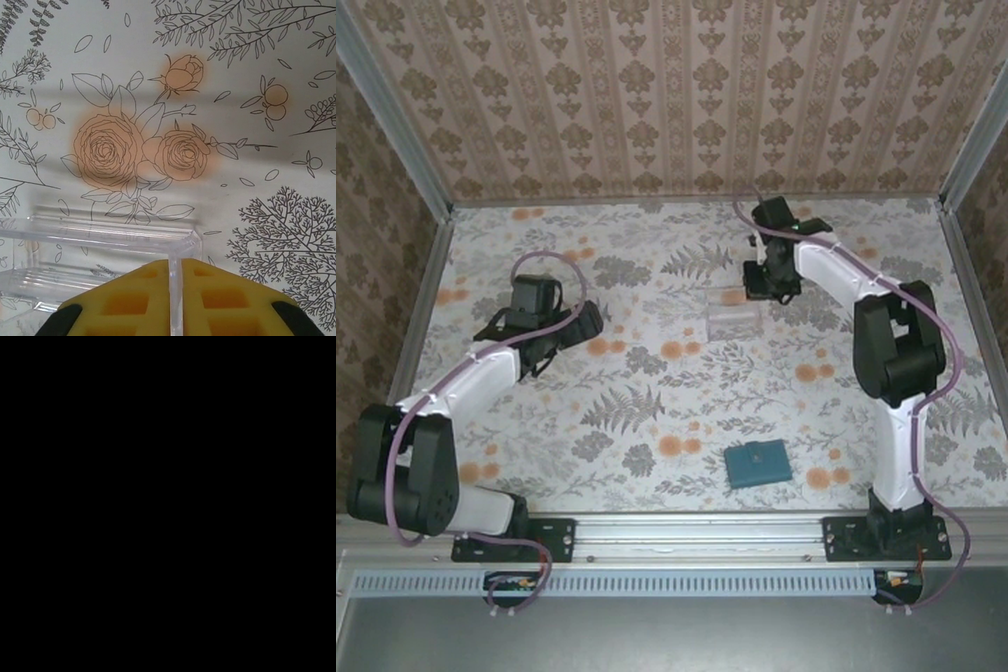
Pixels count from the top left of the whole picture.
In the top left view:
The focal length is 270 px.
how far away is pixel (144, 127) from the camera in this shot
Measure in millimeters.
Around 142 millimeters.

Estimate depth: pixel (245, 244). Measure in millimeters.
Around 140 millimeters.

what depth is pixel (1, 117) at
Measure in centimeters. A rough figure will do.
Around 16 centimeters.

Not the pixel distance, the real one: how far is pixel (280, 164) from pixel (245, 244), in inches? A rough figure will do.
Around 2 inches.

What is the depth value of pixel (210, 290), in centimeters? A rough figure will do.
Around 7 centimeters.

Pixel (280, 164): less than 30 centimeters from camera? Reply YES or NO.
YES.

